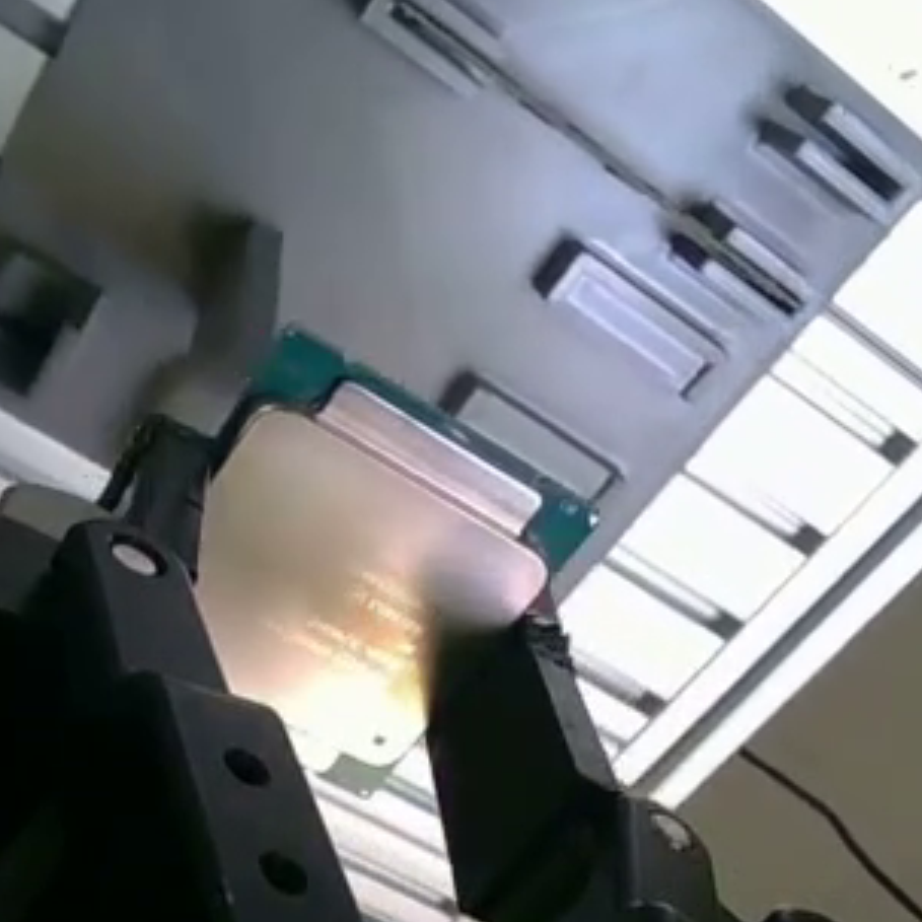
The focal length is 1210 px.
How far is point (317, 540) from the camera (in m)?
0.141
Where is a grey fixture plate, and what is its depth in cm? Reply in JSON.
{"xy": [223, 80], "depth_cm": 31.7}
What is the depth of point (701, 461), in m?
0.384
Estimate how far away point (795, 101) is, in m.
0.318
